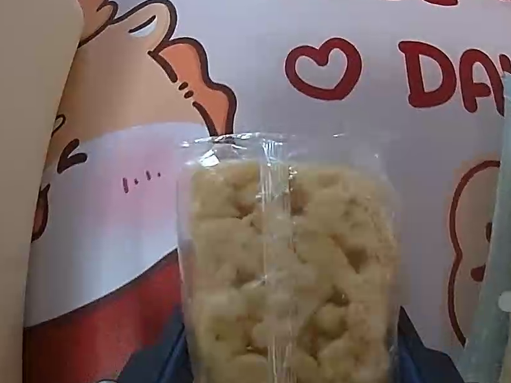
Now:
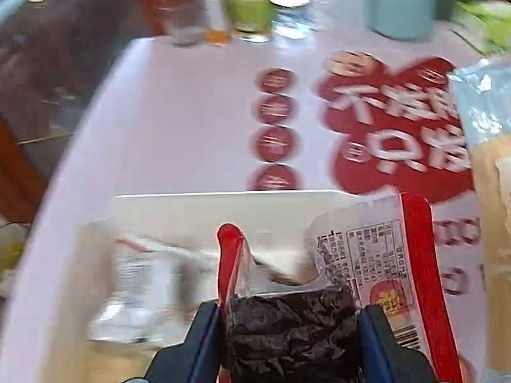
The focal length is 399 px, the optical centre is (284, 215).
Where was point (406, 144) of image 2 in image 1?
out of view
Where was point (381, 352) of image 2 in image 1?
on the gripper
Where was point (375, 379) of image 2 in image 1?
on the gripper
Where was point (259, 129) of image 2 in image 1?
out of view
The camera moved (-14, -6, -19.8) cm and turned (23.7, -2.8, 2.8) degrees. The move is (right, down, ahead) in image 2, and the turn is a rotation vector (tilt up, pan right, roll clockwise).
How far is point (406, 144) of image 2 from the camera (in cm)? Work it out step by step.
Same point in image 1: out of view, so can't triangulate
Depth: about 46.4 cm
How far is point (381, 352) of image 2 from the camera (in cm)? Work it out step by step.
Same point in image 1: it moves with the camera, so can't triangulate
Depth: about 9.6 cm
